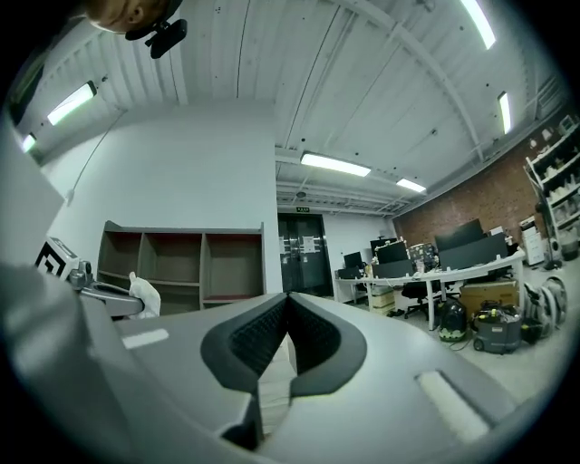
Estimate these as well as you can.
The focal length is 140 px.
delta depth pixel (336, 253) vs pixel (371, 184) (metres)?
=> Approx. 0.63 meters.
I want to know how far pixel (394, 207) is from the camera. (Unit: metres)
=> Approx. 3.98 meters.
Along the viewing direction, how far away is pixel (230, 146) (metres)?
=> Approx. 0.88 meters.
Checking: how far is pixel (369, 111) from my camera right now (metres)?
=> Approx. 1.33 meters.
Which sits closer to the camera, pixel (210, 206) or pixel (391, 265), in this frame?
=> Pixel (210, 206).
